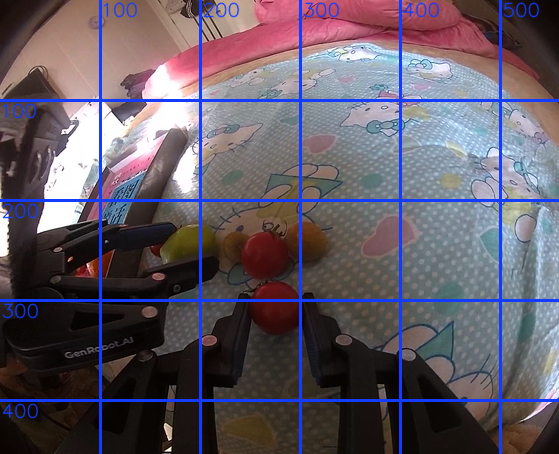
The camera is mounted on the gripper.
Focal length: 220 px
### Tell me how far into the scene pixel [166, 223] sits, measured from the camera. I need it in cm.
16.4

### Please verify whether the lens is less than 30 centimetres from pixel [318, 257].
yes

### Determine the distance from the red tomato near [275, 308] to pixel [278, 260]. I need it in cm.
3.7

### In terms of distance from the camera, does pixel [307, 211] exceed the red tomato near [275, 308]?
yes

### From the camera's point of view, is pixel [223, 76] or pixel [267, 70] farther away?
pixel [223, 76]

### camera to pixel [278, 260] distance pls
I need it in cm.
13.3

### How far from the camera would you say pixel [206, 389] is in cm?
5.3

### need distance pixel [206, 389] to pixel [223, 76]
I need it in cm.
63.5

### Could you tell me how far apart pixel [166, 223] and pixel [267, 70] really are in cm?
41.5

